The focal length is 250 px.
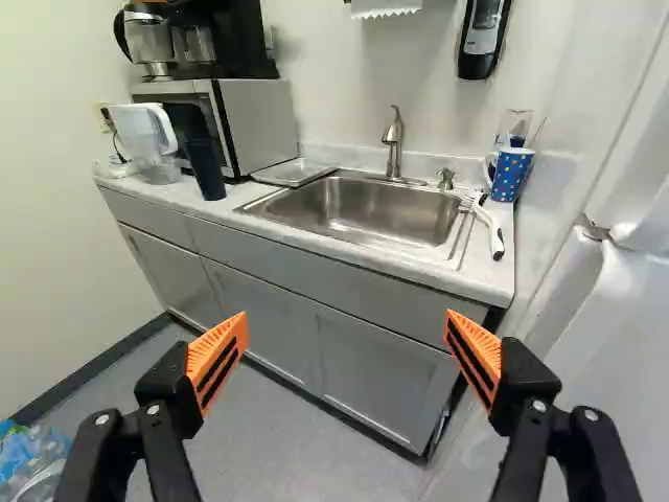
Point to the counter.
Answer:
[490,274]

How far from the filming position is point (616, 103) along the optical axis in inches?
8.59

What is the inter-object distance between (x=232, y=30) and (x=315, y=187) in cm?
53.8

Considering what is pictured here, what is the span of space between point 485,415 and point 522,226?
1.326ft

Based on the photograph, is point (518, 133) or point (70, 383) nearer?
point (518, 133)

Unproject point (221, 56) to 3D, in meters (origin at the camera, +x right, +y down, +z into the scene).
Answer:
(-0.414, -0.681, 0.816)

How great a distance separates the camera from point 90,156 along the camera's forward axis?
0.959 metres

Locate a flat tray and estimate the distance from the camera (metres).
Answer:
(295, 173), 0.984 metres

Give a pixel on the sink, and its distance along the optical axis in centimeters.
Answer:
[361,212], 97.2 centimeters

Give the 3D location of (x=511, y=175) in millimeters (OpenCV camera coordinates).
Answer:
(463, -241, 692)

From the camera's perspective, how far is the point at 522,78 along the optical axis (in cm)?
69.8

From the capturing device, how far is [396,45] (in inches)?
31.37

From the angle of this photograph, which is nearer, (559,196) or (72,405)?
(559,196)

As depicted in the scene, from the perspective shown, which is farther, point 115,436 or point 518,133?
point 518,133

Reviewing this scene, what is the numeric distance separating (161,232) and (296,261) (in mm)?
634

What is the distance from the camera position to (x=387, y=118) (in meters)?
0.919

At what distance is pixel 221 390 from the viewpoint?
1101 millimetres

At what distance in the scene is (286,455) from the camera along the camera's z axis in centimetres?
91.1

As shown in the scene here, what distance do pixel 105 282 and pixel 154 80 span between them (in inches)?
35.56

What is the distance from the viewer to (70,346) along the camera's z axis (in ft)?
3.580
